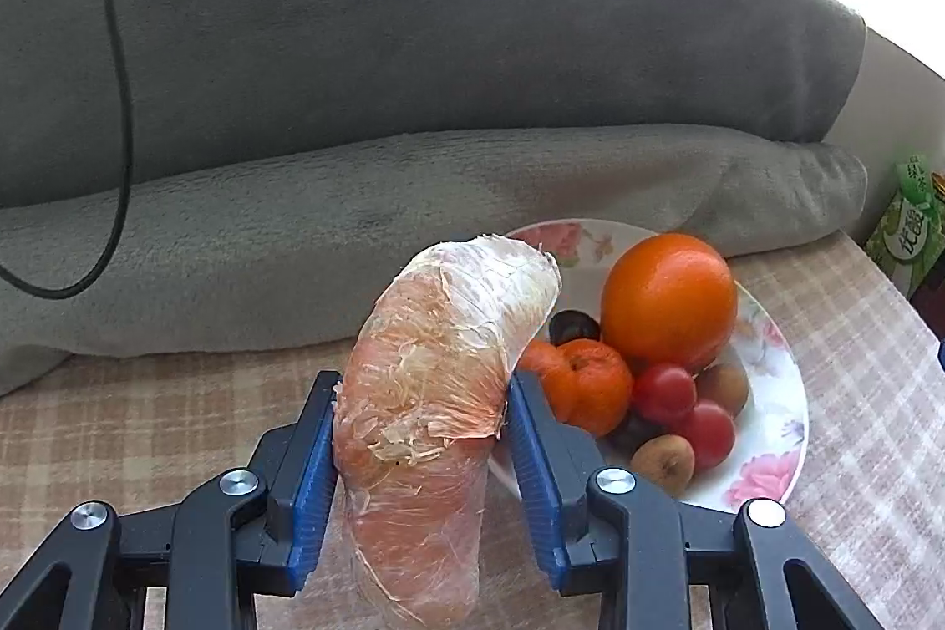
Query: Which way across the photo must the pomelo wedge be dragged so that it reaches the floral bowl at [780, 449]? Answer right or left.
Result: right
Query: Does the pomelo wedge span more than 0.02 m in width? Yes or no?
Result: yes
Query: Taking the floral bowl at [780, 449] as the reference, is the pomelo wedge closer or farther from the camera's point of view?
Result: closer
